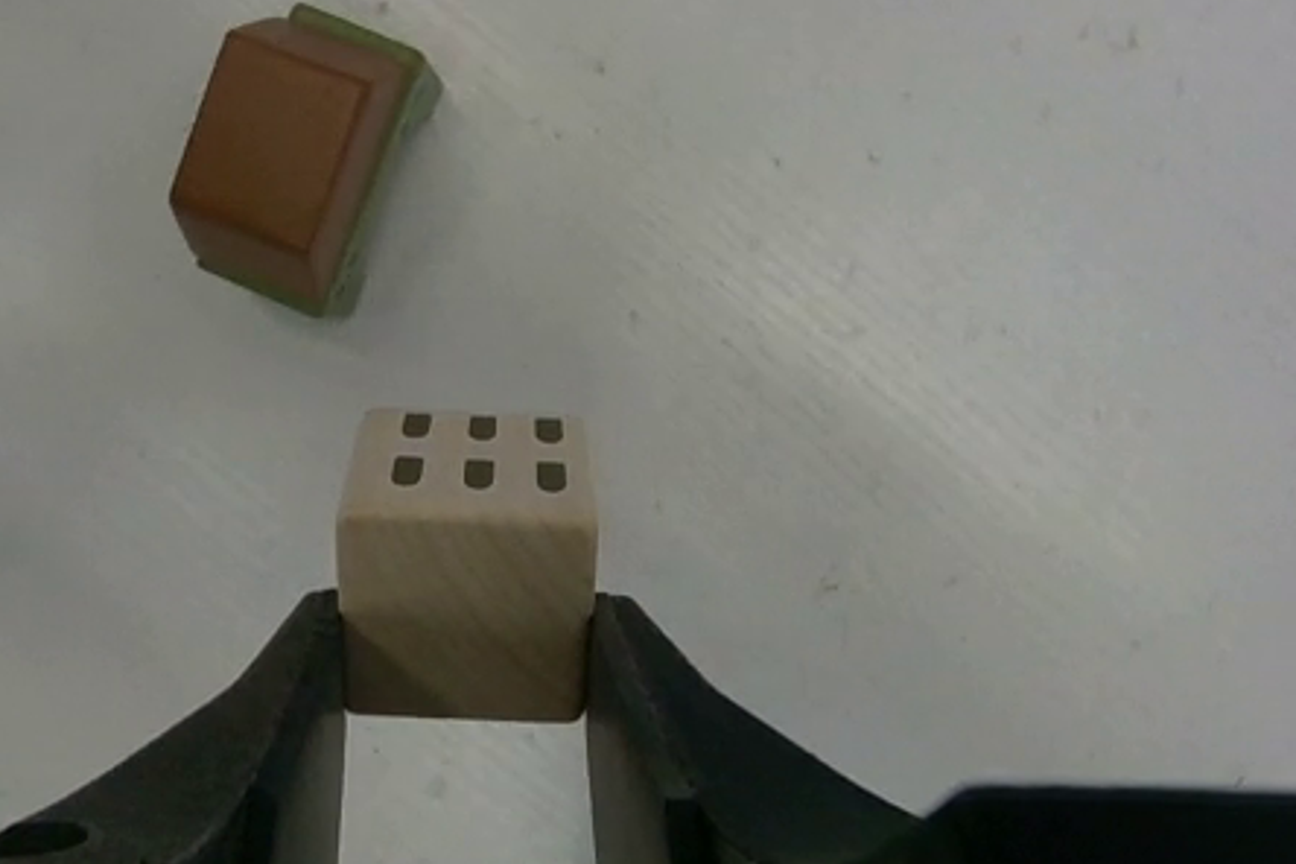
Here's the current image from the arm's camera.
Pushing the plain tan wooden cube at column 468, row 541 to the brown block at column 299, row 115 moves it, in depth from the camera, farther
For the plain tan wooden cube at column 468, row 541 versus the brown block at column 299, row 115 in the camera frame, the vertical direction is down.
